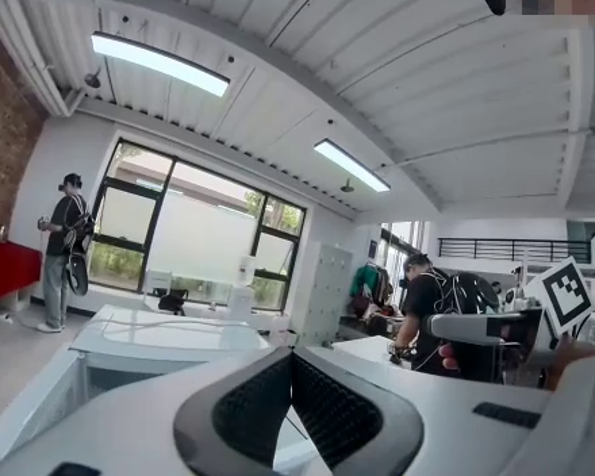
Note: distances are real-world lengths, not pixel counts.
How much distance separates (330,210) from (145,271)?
363.6 centimetres

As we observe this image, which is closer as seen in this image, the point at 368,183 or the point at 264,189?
the point at 368,183

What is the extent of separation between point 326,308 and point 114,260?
3.703 m

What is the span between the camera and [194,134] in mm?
2728

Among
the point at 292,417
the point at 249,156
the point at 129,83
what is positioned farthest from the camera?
the point at 249,156

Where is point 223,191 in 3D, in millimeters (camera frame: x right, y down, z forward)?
(-1285, -828, 3416)

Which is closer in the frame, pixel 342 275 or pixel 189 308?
pixel 189 308

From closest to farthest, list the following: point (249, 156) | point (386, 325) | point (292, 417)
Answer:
point (292, 417), point (249, 156), point (386, 325)

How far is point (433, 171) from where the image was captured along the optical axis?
2.482 metres

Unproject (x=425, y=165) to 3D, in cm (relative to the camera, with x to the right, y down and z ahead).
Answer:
(170.5, -97.7, 243.5)

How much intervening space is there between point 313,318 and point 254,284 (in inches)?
49.43

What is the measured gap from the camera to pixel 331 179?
350.1 centimetres

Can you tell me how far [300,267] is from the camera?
3.882m

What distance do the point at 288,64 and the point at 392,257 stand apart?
579.2cm

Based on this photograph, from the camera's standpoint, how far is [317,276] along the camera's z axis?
3.575 m

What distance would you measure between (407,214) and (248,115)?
321.4 cm

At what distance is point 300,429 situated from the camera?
18.73 inches

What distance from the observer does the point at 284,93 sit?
1837mm

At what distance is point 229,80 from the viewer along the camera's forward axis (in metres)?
1.381

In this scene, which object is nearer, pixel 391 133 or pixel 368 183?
pixel 391 133

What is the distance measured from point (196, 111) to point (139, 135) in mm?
1021

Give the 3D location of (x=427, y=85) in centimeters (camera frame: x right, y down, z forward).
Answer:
(110.3, -129.0, 135.2)

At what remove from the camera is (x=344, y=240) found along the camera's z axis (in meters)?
4.573
